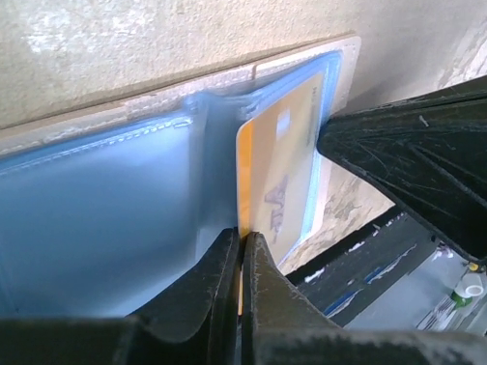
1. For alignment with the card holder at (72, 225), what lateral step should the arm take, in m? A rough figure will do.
left by 0.04
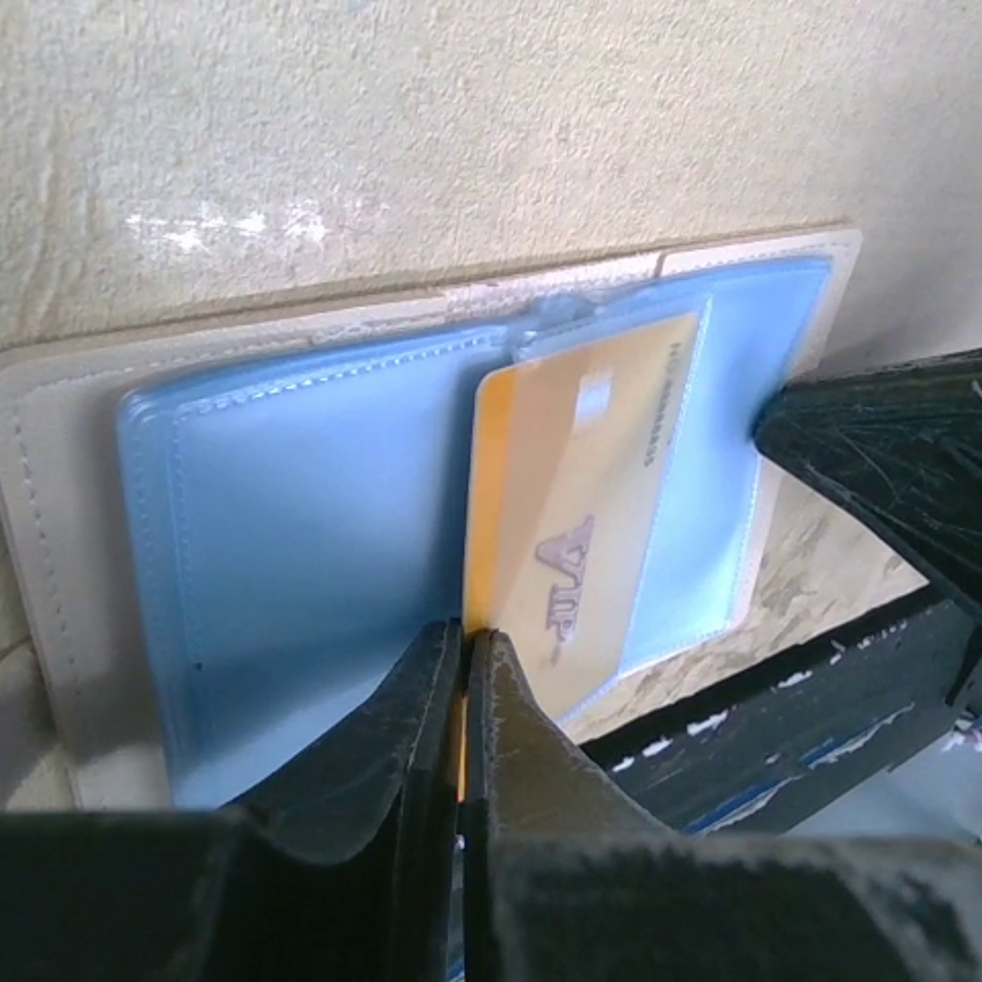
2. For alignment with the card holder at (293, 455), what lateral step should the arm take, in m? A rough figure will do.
left by 0.02
